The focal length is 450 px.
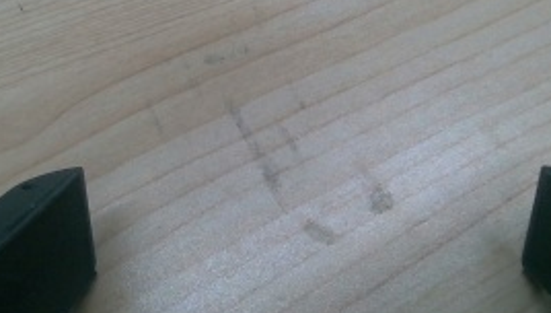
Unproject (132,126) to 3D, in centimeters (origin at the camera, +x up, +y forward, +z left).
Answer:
(0.8, 11.6, 3.7)

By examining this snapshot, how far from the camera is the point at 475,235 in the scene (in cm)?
10.7

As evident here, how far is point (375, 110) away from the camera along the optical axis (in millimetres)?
120

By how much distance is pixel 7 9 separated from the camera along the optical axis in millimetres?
131

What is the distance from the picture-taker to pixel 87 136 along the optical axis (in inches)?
4.49

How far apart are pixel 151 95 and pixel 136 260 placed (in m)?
0.04

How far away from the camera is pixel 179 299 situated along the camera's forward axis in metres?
0.10

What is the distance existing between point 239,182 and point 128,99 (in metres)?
0.04

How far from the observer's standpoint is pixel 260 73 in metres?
0.12

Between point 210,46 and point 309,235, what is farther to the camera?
point 210,46

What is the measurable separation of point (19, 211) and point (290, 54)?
8.2cm

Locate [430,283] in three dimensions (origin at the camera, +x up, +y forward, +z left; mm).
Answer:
(-29, 102, -35)

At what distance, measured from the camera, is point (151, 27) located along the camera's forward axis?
129 mm

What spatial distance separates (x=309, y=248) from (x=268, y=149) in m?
0.03

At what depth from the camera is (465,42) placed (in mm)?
130

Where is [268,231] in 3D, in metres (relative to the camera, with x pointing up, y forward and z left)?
(-0.018, 0.106, 0.002)

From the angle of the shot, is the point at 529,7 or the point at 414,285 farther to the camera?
the point at 529,7

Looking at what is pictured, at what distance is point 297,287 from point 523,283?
51 millimetres

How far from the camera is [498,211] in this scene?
10.9 cm

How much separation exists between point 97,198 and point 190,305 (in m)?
0.04
